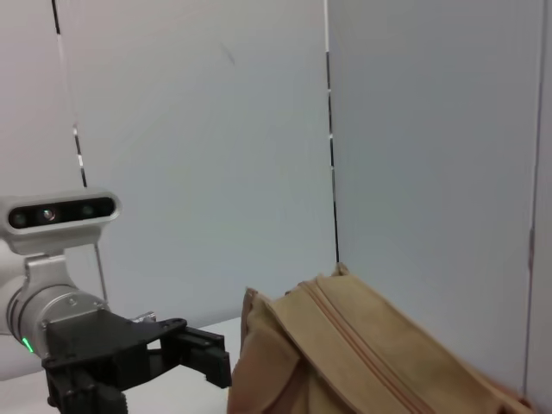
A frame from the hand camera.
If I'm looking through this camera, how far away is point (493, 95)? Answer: Around 59.8 centimeters.
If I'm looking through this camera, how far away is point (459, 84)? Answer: Around 64.0 centimeters.
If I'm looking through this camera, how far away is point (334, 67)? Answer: Around 87.6 centimeters.
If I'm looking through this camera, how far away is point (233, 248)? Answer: Around 89.6 centimeters.
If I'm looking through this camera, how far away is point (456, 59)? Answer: Around 63.7 centimeters.
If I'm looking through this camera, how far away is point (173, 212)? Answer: Around 84.5 centimeters.
